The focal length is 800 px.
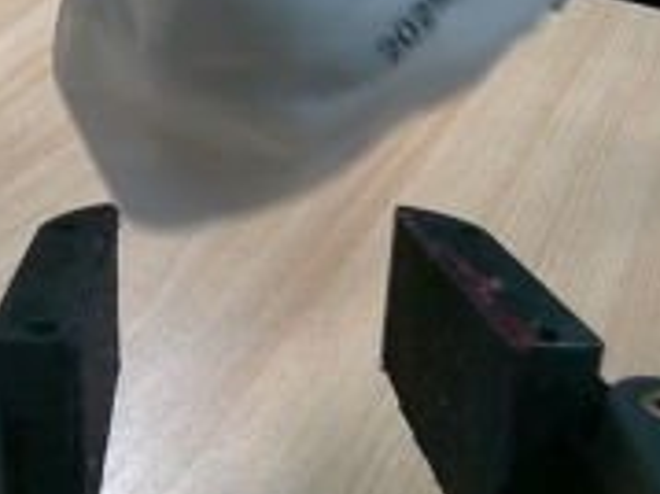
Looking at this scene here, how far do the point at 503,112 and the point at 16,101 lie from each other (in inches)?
6.36

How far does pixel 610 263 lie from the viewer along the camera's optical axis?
0.745 ft

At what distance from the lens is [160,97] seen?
0.294 ft

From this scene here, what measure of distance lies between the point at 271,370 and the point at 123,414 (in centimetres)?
3.4

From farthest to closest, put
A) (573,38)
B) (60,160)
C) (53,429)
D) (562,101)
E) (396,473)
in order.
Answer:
(573,38) → (562,101) → (60,160) → (396,473) → (53,429)

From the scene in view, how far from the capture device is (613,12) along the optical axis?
0.367 meters

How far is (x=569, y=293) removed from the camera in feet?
0.706

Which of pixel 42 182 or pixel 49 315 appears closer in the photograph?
pixel 49 315

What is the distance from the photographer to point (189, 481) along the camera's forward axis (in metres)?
0.150

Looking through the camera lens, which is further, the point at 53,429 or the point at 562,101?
the point at 562,101

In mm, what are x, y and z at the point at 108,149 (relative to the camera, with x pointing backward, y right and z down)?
(-99, -28, -12)

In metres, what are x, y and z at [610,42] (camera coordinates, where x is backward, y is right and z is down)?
(-0.344, 0.109, -0.082)

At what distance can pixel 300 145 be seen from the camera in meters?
0.091

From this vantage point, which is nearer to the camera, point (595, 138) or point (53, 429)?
point (53, 429)

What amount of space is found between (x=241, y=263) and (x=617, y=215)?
113 mm

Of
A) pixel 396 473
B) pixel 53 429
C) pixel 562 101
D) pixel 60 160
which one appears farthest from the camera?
pixel 562 101

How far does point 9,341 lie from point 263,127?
36mm

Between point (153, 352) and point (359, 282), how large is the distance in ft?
0.186

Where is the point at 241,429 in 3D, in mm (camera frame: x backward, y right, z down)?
(-162, -18, 37)

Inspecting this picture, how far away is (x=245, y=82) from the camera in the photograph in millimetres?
83

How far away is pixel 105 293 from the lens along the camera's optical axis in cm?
9.2

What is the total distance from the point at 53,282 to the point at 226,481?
0.267 feet

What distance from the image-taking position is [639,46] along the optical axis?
343 mm
